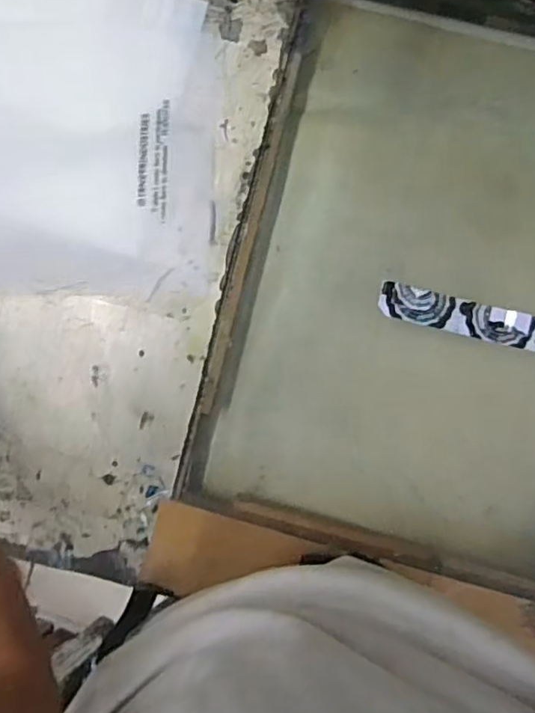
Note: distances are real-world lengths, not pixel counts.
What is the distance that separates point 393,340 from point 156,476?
257 mm

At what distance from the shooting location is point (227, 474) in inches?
23.14

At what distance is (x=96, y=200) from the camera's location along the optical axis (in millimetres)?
537

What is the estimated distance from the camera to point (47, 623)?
1.325 metres

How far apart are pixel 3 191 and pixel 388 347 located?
1.265 feet

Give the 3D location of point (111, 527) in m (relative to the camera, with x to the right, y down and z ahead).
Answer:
(-0.138, 0.148, 0.562)

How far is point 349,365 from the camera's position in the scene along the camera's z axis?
583mm

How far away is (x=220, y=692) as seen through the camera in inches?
11.15

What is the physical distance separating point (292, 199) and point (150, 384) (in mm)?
224

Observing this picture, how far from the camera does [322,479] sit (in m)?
0.588

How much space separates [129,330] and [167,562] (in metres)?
0.213

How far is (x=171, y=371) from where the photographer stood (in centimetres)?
55.2

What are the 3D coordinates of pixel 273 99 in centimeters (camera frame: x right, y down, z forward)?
(0.7, -24.6, 53.1)

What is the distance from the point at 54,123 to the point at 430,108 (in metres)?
0.352

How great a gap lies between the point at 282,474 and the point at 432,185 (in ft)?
1.039

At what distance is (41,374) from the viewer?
1.835 ft

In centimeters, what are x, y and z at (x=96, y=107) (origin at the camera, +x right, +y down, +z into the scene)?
(-15.4, -23.1, 52.4)

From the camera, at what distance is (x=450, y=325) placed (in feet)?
1.762
